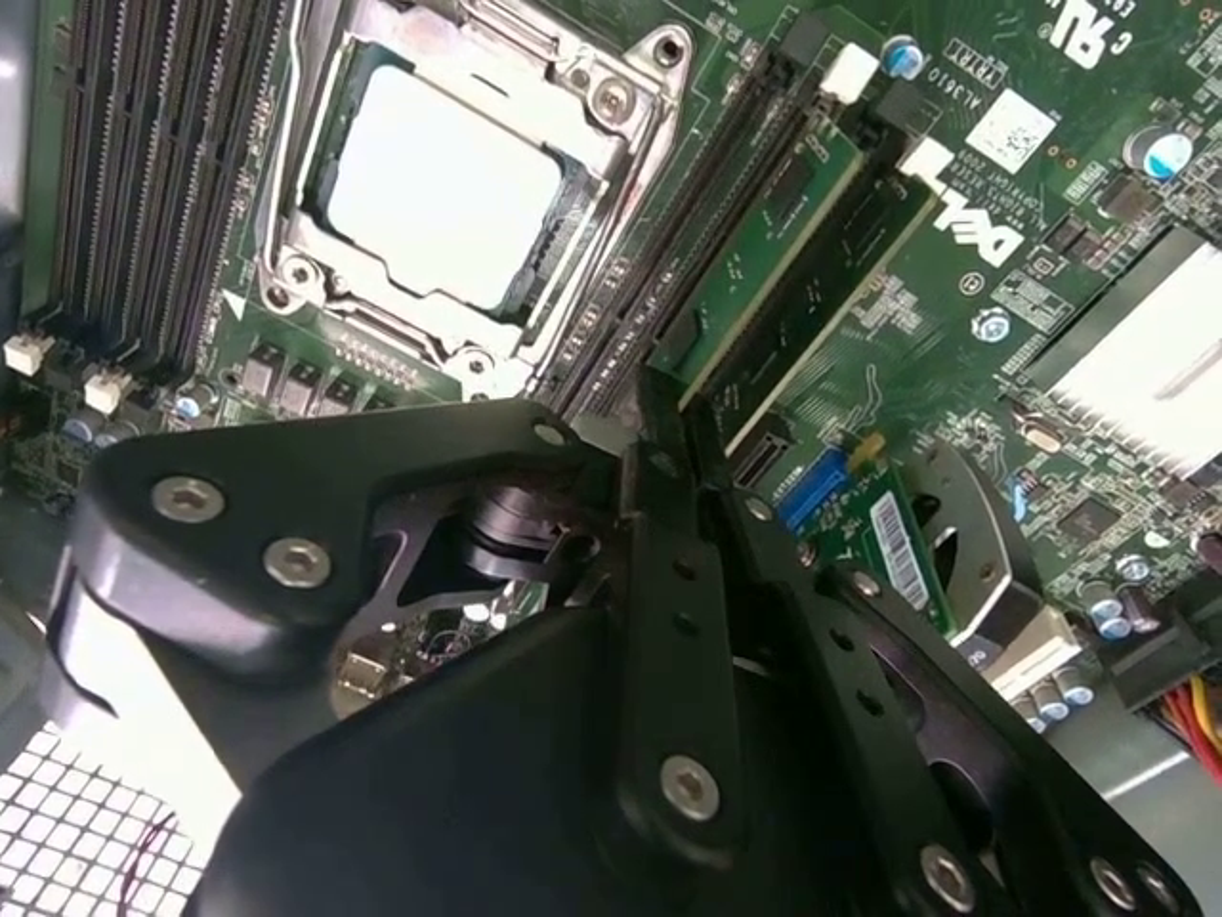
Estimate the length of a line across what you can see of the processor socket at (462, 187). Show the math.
Actual size ≈ 7.2 cm
Edges: (299, 153), (626, 222)
Apparent size = √((626 − 299)² + (222 − 153)²) = 334 px
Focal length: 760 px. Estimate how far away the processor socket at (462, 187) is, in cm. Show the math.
Distance from the camera = focal length × actual size ÷ apparent size = 760 × 7.2 ÷ 334 = 16.4 cm
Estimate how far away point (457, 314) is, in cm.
17.9
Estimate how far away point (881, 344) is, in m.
0.178
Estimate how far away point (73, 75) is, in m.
0.161
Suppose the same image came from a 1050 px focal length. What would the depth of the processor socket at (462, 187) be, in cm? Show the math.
Distance from the camera = focal length × actual size ÷ apparent size = 1050 × 7.2 ÷ 334 = 22.6 cm
